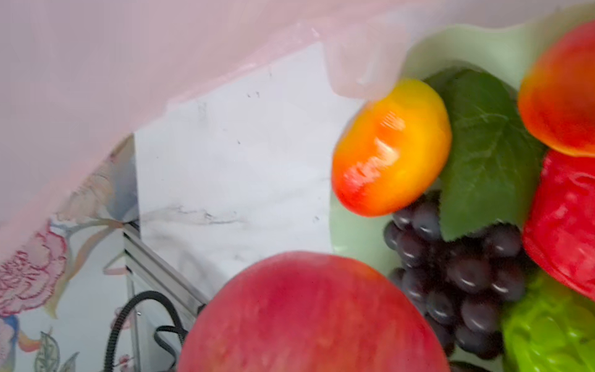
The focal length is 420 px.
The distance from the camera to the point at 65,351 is 678 millimetres.
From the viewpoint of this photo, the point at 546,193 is 183 millimetres away.
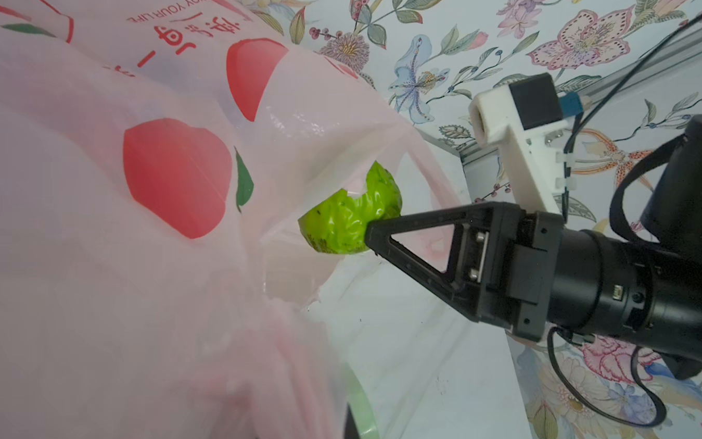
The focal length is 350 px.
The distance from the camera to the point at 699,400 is 618 millimetres.
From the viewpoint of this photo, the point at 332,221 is 228 millimetres away.
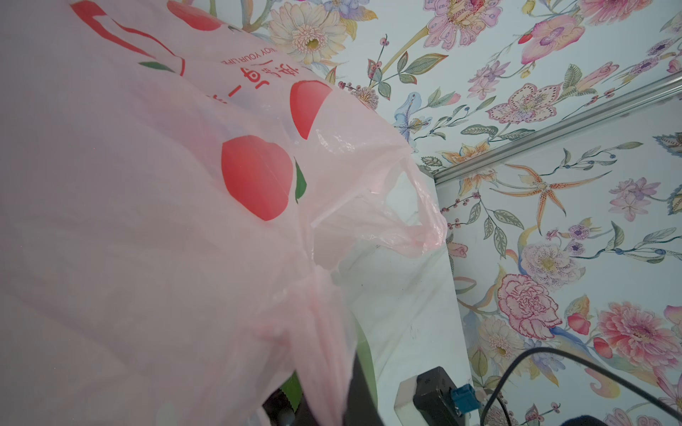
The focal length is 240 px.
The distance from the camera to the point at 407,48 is 476 millimetres.
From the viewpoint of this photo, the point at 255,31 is 419 millimetres away.
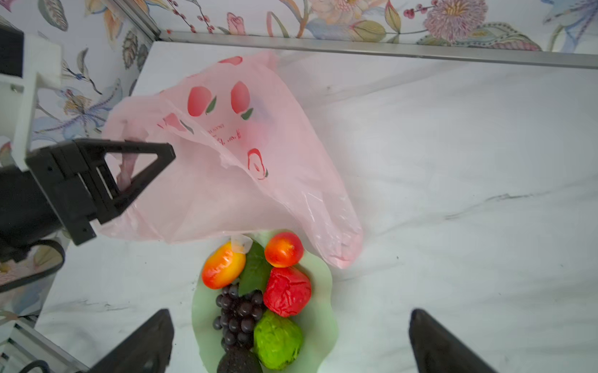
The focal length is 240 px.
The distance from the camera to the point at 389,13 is 455 millimetres.
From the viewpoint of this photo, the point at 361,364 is 364 millimetres away.
